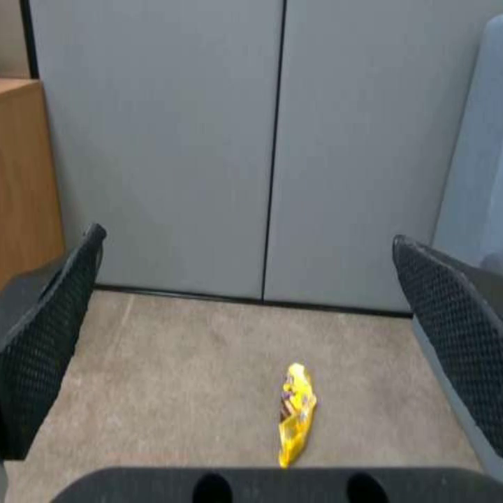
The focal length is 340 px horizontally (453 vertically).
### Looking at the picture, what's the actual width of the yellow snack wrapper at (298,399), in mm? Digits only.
61

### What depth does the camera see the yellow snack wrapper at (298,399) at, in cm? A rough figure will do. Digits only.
68

